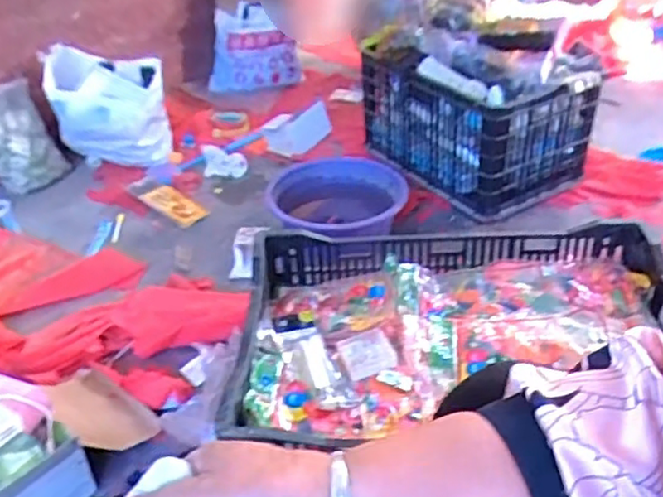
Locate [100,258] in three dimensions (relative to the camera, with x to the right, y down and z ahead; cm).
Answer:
(-46.6, 2.1, 132.7)

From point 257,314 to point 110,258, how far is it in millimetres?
526

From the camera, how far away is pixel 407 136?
156.6 centimetres

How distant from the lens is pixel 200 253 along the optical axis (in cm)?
151.1

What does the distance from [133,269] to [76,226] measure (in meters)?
0.326

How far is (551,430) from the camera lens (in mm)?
326

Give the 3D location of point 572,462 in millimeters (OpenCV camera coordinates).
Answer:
(117, 104, 316)

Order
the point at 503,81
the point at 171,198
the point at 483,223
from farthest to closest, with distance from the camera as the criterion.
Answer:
the point at 171,198
the point at 483,223
the point at 503,81

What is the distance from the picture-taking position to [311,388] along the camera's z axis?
815 mm

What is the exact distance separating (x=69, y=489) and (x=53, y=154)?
1126 millimetres

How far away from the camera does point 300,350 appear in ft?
2.775

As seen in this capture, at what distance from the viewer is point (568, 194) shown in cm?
153.3

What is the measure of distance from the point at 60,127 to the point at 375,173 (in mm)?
885

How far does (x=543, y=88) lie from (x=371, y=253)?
22.11 inches

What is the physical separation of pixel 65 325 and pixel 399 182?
798 mm

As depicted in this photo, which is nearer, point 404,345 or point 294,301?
point 404,345

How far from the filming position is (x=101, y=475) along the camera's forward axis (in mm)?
948

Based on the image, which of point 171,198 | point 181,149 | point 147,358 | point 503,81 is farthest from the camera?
point 181,149

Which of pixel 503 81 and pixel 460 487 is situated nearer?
pixel 460 487

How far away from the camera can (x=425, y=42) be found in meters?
1.485

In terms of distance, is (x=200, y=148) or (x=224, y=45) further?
(x=224, y=45)

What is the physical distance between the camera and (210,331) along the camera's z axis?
1.144 m

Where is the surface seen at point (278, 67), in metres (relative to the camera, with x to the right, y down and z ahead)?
(-0.202, -0.694, 2.513)
